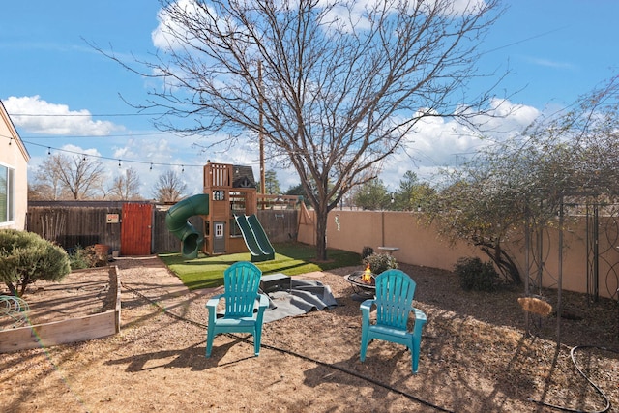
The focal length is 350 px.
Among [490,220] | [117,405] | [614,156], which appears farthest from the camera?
[490,220]

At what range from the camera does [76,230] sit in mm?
11352

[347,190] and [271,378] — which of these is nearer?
[271,378]

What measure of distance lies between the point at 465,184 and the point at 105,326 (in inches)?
224

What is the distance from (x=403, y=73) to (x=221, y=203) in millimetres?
6718

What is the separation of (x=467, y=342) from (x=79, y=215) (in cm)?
1193

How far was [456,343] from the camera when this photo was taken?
13.3ft

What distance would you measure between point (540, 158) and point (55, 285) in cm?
838

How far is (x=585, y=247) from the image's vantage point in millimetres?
6117

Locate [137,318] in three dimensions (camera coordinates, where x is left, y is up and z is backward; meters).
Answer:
(2.42, -1.58, -4.91)

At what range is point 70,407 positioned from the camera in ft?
8.61

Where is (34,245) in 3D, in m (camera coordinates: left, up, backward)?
(3.97, -0.56, -5.01)

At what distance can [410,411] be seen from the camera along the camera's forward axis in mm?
2703

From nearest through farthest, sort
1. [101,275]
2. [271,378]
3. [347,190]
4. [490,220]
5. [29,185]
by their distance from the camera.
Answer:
[271,378], [490,220], [101,275], [347,190], [29,185]

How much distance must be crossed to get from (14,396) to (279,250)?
9490 millimetres

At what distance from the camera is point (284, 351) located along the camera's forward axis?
383 centimetres

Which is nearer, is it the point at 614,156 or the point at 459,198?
the point at 614,156

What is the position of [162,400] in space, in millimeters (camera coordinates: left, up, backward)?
(1163, -1533, -2742)

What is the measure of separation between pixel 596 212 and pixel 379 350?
13.7 ft

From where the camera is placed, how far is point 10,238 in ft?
16.2

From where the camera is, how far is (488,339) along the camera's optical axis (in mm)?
4176

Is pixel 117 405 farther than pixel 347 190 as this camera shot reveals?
No

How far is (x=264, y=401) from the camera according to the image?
2.79 m
